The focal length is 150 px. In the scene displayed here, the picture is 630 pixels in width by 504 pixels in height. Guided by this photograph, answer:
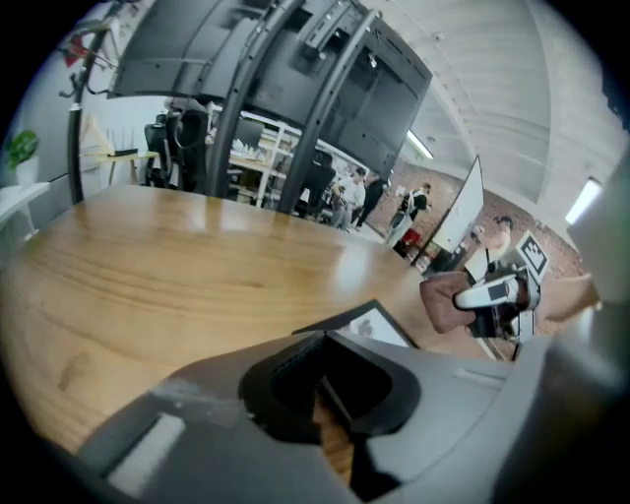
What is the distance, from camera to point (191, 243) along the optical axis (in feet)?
0.578

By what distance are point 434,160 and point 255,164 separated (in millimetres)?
3833

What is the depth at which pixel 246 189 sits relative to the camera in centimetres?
201.8

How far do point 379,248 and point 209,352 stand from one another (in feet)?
1.757

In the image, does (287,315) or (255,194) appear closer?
(287,315)

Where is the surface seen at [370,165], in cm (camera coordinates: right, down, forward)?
(21.4, -36.0, 52.2)

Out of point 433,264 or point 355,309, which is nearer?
point 355,309

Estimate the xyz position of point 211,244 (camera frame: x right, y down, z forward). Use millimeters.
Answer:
(-156, -16, 192)

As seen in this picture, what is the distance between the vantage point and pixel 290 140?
7.459 feet

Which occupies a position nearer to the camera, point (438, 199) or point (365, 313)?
point (365, 313)

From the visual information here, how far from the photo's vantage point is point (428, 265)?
256.3 cm

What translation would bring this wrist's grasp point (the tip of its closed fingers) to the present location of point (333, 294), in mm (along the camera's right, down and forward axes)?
(16, 5, 104)

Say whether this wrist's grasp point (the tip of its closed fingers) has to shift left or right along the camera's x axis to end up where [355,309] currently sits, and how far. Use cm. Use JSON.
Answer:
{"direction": "right", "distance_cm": 4.5}

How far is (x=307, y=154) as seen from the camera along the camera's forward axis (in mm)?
348

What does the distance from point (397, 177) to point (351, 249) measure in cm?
429.1

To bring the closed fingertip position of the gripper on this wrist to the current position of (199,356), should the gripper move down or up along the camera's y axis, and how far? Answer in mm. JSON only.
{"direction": "down", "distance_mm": 27}

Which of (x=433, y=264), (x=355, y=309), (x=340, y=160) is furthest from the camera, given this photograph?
(x=340, y=160)

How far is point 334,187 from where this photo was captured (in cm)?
228.7

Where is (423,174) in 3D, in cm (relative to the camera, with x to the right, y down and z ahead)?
(259.6, -197.4, 289.1)

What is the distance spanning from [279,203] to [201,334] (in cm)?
38.5

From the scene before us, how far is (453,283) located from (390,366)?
0.578ft

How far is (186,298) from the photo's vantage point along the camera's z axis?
0.385 feet

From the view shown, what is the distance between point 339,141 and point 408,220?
278.7 centimetres

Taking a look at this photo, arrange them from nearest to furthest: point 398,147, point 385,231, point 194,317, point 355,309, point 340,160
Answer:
point 194,317 → point 355,309 → point 398,147 → point 340,160 → point 385,231

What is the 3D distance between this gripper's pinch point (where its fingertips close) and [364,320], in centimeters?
9.6

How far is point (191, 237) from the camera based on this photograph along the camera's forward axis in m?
0.184

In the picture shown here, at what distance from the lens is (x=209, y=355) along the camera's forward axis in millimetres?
90
